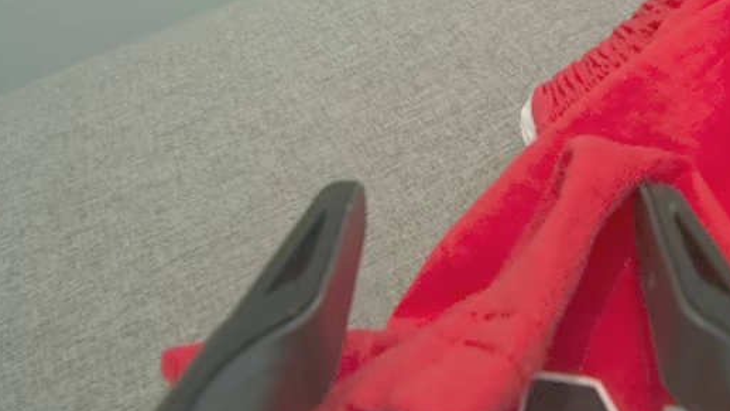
Q1. What's the camera depth reading for the spot at x=28, y=401?
A1. Close to 18.4 centimetres.

Q2. What's the camera depth reading for the spot at x=342, y=246?
A2. Close to 9.3 centimetres.

Q3. What's the camera depth reading for the spot at x=51, y=206?
A3. Close to 22.9 centimetres.

Q4. What's the camera depth reading for the spot at x=129, y=269?
A4. Close to 20.2 centimetres.

Q5. What's the camera depth reading for the spot at x=60, y=321?
A5. Close to 19.7 centimetres.

Q6. What's the camera depth reading for the spot at x=93, y=219?
A6. Close to 21.9 centimetres.

